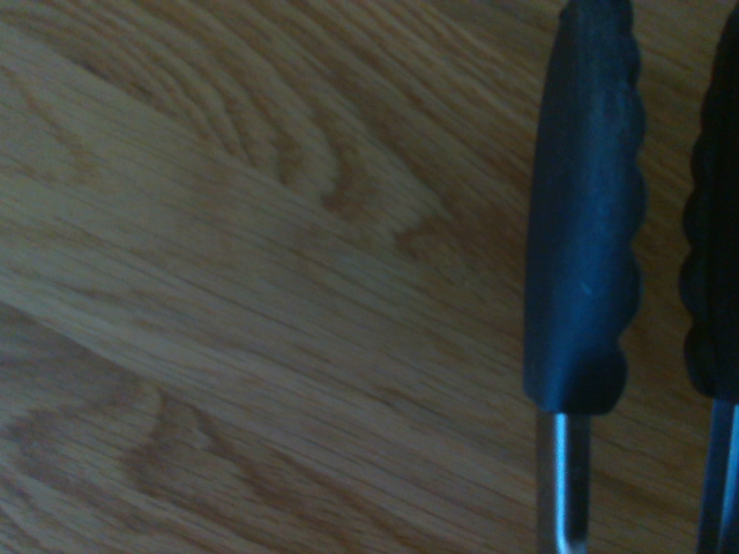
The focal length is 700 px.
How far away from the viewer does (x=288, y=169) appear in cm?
15.6

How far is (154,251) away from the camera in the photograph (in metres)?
0.154

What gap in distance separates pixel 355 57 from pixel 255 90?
23 mm

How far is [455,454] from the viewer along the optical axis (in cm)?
16.0

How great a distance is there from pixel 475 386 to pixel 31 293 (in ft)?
0.325

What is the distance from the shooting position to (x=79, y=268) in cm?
15.2

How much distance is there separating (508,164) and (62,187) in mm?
98

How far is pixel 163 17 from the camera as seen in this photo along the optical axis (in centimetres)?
15.4

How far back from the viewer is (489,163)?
16.0 cm

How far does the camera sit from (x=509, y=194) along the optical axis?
16.1 centimetres

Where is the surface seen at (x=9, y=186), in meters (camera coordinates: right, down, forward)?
(-0.077, -0.018, 0.151)

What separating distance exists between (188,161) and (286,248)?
1.13 inches

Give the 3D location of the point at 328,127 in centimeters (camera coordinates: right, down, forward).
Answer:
(-1.0, -3.2, 15.7)

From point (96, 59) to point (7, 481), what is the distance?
0.304 ft

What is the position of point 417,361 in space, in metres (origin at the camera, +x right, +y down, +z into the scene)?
(0.011, 0.021, 0.159)

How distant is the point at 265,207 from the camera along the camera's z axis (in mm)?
156

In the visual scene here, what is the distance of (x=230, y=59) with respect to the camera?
155mm

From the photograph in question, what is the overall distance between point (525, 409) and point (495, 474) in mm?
17
